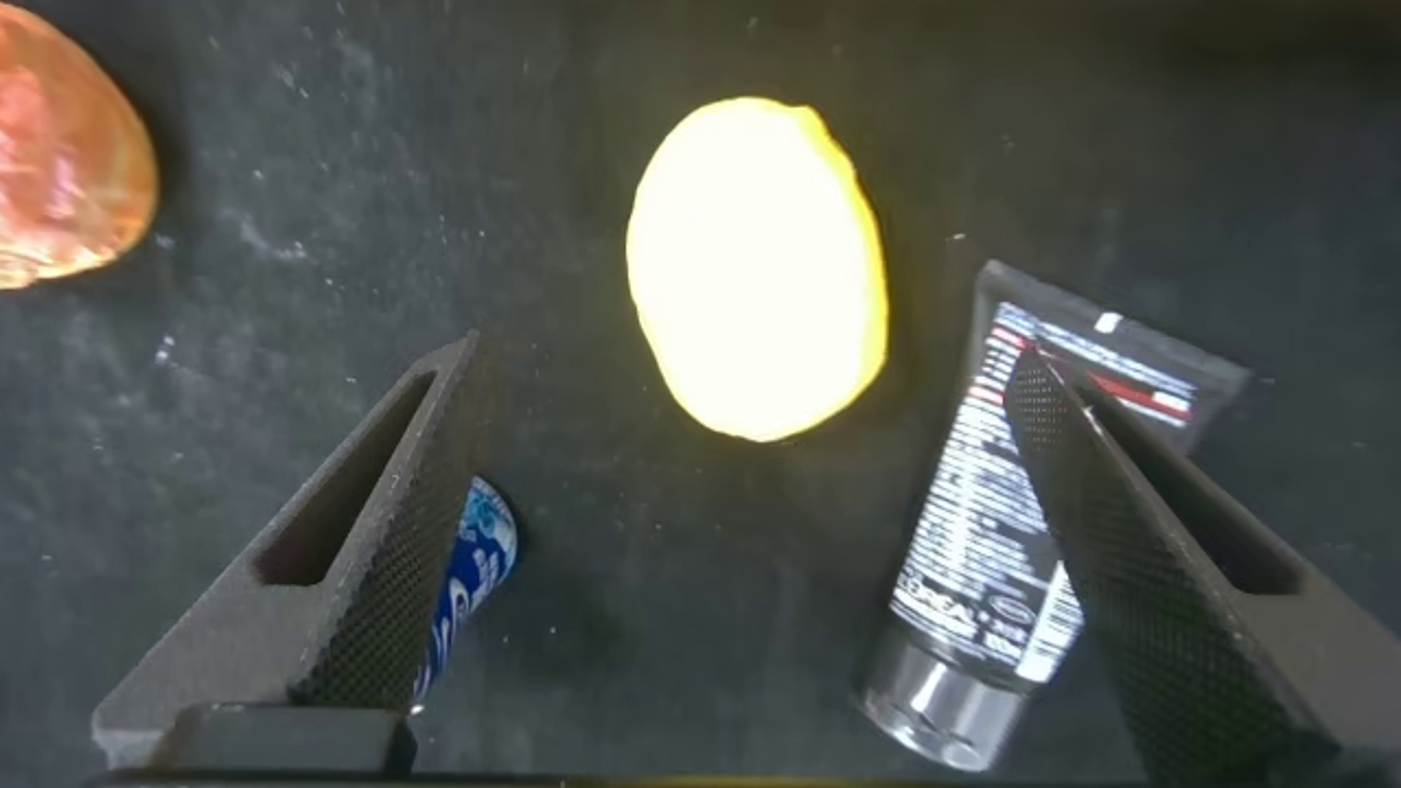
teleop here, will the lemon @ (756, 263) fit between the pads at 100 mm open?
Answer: yes
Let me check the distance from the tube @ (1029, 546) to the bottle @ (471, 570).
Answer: 154 mm
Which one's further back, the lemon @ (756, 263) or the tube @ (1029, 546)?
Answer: the tube
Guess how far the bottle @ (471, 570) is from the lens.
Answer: 207 mm
